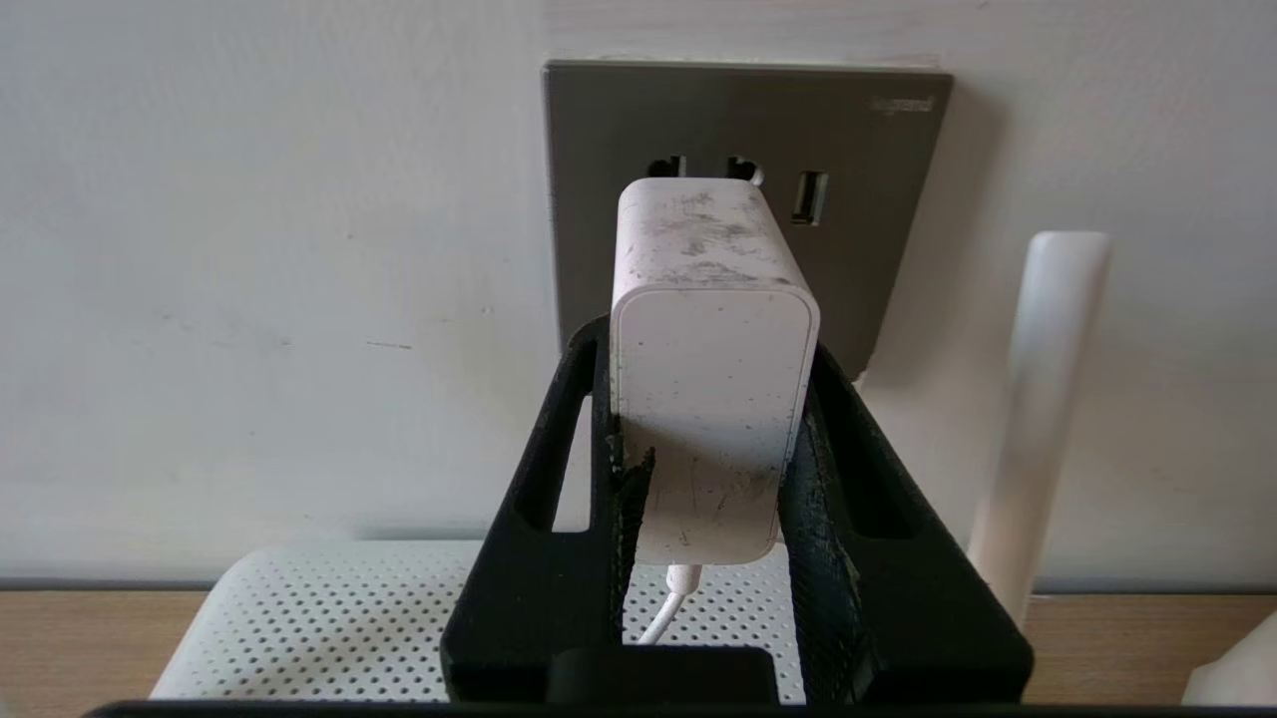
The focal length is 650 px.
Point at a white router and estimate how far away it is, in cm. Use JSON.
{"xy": [339, 617], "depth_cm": 19.6}
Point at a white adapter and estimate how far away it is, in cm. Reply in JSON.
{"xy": [709, 360], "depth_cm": 9.5}
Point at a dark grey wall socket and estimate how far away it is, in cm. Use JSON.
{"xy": [867, 130], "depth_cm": 14.1}
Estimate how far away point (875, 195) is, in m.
0.150
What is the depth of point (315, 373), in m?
0.188
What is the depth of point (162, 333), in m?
0.180
